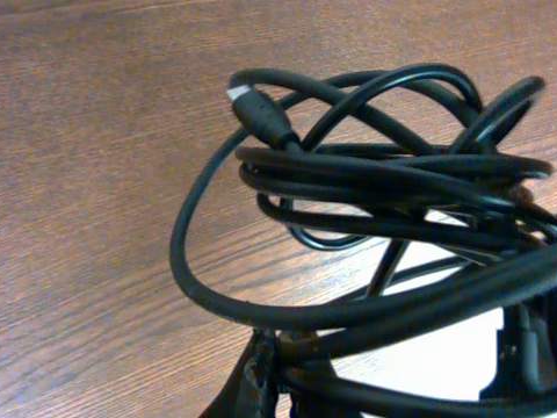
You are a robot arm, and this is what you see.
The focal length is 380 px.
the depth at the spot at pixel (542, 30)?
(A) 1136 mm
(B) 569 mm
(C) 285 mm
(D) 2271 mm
C
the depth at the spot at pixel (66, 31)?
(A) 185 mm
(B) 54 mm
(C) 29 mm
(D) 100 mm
A
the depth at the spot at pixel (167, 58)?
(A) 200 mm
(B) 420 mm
A
